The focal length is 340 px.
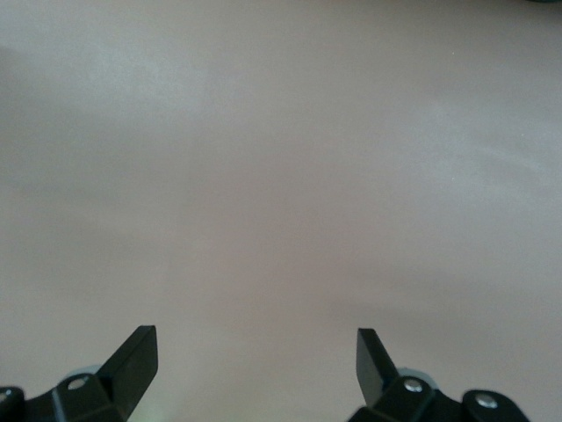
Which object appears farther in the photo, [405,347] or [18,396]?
[405,347]

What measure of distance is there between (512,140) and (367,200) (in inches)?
9.88

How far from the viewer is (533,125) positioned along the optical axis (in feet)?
1.77

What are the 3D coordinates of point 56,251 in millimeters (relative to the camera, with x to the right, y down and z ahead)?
(-396, 67, 588)

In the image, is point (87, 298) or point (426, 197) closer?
point (426, 197)

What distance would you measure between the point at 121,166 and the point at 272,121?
262 mm

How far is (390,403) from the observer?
9.7 cm

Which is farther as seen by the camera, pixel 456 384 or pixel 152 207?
pixel 456 384

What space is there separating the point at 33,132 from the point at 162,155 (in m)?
0.22

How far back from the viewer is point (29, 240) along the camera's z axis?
58.6 cm

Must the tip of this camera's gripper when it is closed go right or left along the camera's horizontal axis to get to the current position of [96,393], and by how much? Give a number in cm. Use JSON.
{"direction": "left", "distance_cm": 4.8}

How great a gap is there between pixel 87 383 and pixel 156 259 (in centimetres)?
50.8

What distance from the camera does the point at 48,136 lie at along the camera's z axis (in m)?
0.56

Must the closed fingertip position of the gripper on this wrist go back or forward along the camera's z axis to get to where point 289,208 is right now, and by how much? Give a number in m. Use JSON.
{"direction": "forward", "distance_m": 0.405}

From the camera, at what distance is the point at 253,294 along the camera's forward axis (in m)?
0.59

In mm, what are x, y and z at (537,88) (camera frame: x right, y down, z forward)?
(402, -196, 532)

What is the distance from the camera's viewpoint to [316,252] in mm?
580

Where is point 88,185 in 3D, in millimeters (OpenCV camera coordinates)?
(-329, -45, 569)

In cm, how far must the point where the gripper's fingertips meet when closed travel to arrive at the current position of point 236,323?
46.5

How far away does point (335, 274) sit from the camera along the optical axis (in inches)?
23.03

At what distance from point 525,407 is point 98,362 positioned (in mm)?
784

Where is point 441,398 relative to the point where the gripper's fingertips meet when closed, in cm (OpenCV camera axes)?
(6.0, -0.2, -6.0)

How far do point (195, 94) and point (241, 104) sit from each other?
76 millimetres

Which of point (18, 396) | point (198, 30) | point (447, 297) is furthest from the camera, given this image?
point (447, 297)

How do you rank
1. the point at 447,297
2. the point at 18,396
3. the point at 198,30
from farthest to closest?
the point at 447,297
the point at 198,30
the point at 18,396

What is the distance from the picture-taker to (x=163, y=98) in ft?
1.79

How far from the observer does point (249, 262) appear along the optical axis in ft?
1.92
